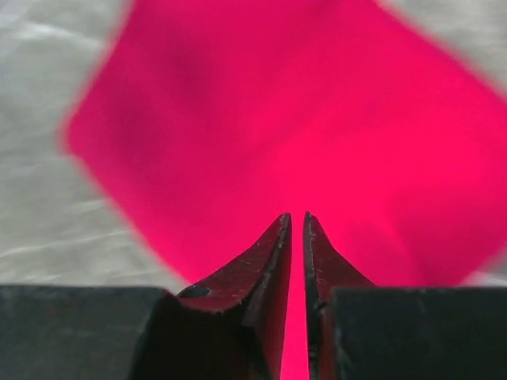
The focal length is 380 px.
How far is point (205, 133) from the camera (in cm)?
25.3
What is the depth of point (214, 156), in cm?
25.5
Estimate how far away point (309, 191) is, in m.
0.237
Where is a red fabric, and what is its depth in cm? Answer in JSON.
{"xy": [259, 92], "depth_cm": 23.4}
